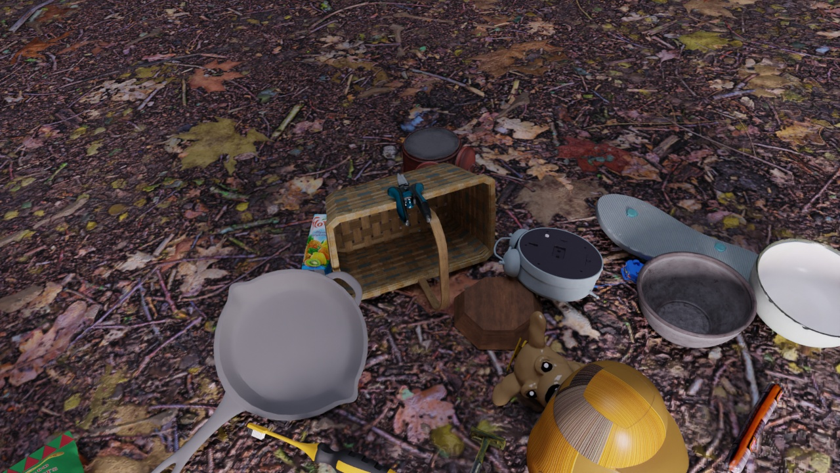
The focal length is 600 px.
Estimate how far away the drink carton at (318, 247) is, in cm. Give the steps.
Edges: (325, 214), (315, 270)
Real size ≈ 9.0 cm
Size in pixels = √((325 − 315)² + (270 − 214)²) = 57 px
Depth = focal length × real size / size in pixels = 600 × 9.0 / 57 = 94.7 cm
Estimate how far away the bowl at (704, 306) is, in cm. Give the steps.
Edges: (638, 300), (755, 300)
Real size ≈ 15.5 cm
Size in pixels = 755 − 638 = 117 px
Depth = focal length × real size / size in pixels = 600 × 15.5 / 117 = 79.5 cm
